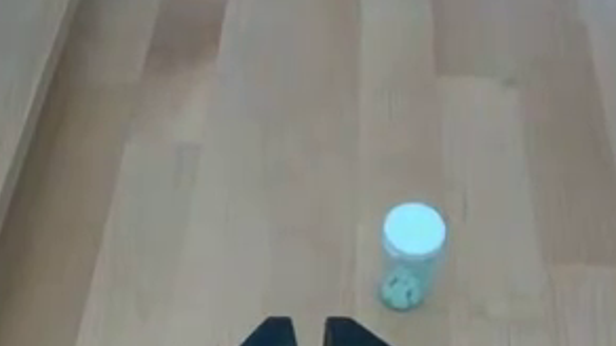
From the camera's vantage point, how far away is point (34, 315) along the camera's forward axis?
34.4 centimetres

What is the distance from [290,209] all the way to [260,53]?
125 millimetres

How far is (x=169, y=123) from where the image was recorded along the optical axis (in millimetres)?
423

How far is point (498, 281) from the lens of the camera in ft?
1.16

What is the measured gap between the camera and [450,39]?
46.0cm

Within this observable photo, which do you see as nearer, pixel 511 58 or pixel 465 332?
pixel 465 332

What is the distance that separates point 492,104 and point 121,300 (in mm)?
247

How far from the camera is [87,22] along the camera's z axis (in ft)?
1.57

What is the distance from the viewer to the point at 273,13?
0.48 m

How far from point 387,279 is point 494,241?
0.07 m

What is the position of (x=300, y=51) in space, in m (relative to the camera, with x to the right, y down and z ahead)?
(-0.006, -0.078, 0.457)

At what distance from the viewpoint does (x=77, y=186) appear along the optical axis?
0.39 meters

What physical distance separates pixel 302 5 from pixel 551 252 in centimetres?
23.6

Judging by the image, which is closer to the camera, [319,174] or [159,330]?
[159,330]

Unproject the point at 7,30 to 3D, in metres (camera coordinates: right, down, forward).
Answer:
(-0.184, -0.087, 0.410)

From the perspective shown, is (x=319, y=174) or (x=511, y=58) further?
(x=511, y=58)

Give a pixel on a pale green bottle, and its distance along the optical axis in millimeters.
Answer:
(412, 254), 297 millimeters

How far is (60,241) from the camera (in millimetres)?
372
